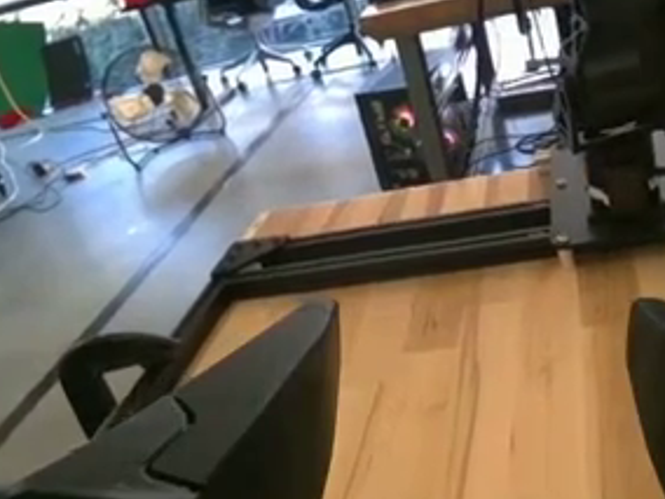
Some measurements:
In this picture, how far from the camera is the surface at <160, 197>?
Approximately 367.9 cm.
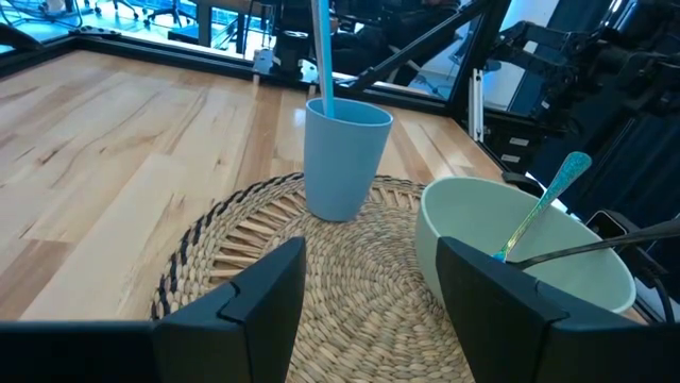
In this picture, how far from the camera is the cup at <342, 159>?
Approximately 29.3 cm.
